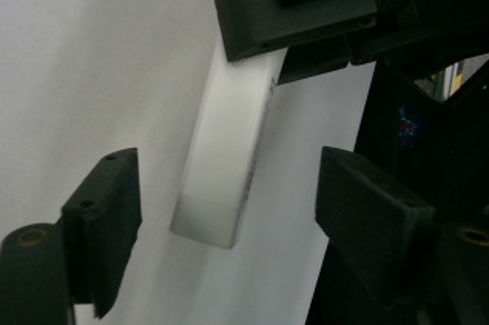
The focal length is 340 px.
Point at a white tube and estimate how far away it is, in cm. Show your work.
Location: (241, 82)
Edges: (202, 240), (247, 59)
Size in the image = sqrt((247 - 202)**2 + (240 - 59)**2) = 187 px
Real size ~ 5.4 cm
Depth = focal length * real size / size in the image = 340 * 5.4 / 187 = 9.8 cm
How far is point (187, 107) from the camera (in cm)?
18.5
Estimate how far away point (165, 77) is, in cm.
18.3
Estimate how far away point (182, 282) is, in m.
0.17
